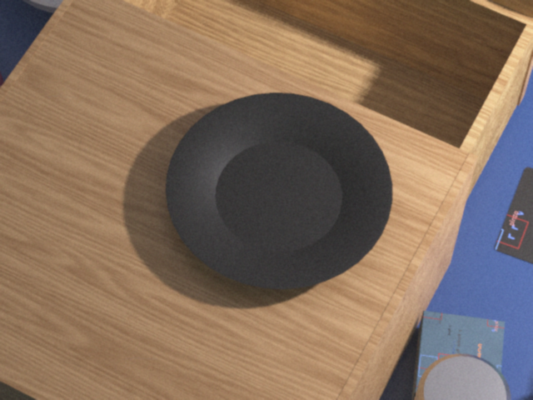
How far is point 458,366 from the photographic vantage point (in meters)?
1.204

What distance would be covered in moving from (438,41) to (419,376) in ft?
0.960

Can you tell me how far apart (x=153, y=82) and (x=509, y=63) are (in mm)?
280

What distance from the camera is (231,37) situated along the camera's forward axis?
4.845ft

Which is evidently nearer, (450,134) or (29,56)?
(29,56)

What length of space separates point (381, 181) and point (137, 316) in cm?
19.8

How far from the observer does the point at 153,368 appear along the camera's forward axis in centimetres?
114.8

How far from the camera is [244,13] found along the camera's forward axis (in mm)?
1490

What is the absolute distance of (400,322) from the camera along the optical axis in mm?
1230

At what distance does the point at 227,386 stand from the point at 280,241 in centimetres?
11.4

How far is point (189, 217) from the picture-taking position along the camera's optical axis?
46.93 inches

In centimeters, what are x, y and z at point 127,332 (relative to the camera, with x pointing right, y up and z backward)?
(-9.4, -9.0, -116.0)

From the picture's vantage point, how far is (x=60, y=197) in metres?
1.211

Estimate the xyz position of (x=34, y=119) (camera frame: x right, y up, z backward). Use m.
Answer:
(-0.169, 0.059, -1.244)

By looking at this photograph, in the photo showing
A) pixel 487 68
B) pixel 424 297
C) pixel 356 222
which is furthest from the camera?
pixel 487 68

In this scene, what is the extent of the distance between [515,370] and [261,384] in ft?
0.907

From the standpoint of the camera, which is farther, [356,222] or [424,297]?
[424,297]

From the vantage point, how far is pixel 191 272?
3.887 feet

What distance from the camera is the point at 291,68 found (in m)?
1.462

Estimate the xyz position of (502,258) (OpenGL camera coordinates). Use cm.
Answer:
(19.2, -4.8, -138.6)

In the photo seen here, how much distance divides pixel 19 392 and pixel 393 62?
0.494m

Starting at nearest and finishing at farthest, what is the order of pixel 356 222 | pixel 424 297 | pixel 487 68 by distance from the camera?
1. pixel 356 222
2. pixel 424 297
3. pixel 487 68
